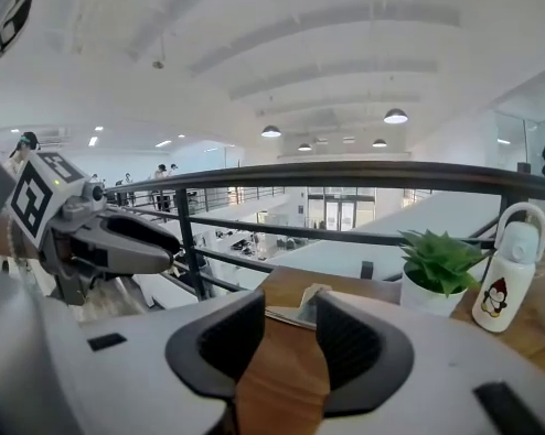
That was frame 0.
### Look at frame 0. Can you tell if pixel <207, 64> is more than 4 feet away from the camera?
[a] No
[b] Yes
[b] Yes

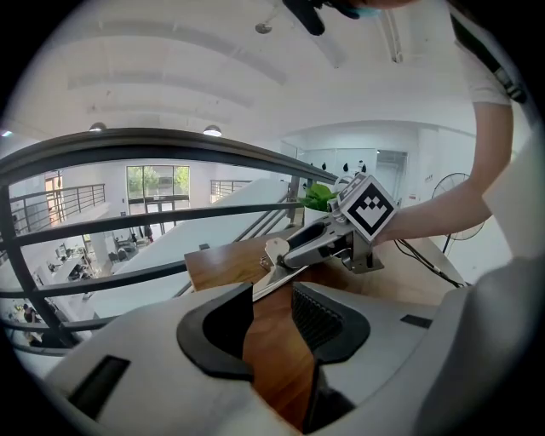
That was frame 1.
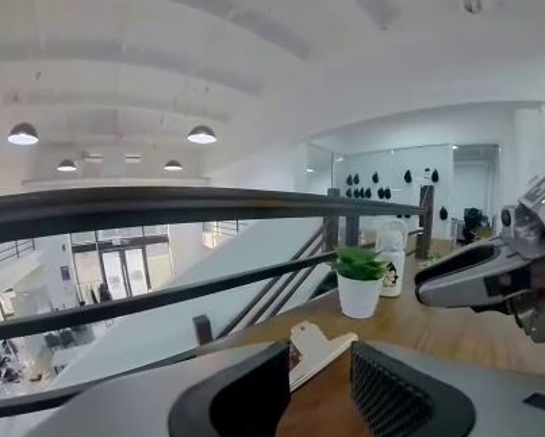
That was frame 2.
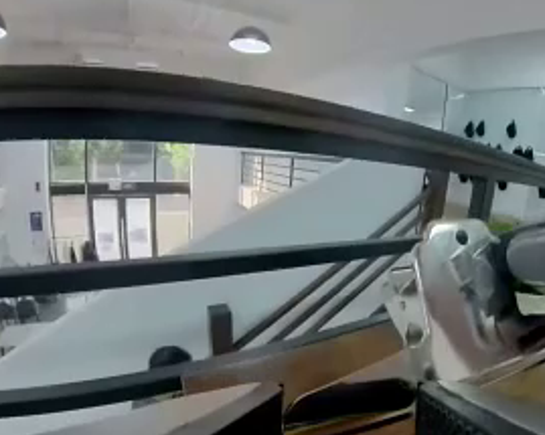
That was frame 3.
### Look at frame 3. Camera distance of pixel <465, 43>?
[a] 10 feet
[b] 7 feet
[b] 7 feet

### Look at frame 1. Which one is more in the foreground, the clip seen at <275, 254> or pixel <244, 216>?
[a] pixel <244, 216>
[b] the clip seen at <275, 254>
[b] the clip seen at <275, 254>

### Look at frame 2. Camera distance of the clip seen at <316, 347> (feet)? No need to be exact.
1 foot.

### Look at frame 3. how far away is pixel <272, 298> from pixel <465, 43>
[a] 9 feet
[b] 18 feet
[a] 9 feet

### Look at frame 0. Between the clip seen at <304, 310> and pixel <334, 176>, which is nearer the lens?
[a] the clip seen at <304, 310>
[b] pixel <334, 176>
[a] the clip seen at <304, 310>

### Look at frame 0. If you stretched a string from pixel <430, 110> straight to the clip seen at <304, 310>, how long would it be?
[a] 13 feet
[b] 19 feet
[b] 19 feet

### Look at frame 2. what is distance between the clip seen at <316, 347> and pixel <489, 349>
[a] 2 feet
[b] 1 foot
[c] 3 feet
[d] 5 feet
[b] 1 foot

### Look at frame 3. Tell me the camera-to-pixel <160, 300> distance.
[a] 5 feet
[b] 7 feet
[b] 7 feet

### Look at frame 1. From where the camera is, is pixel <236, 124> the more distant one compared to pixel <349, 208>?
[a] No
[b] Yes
[b] Yes

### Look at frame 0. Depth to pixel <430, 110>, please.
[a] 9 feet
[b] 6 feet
[a] 9 feet

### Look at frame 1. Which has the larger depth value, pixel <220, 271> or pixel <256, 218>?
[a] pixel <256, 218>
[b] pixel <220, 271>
[a] pixel <256, 218>

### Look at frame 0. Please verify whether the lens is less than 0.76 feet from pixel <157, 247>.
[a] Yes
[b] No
[a] Yes

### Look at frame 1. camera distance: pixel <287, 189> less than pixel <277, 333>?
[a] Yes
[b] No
[b] No

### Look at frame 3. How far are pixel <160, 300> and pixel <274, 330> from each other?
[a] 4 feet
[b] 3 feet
[b] 3 feet

